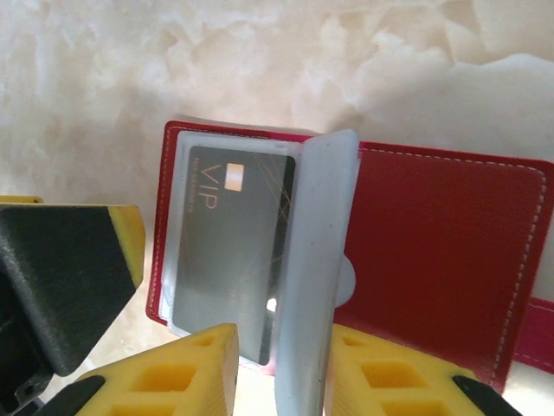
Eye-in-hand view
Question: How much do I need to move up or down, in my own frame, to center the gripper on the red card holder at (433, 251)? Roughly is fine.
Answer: 0.01 metres up relative to the gripper axis.

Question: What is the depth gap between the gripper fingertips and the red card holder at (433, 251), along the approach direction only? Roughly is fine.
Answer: Still 0.03 metres.

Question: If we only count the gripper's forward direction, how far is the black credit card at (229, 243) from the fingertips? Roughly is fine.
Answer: About 0.06 metres, forward only.

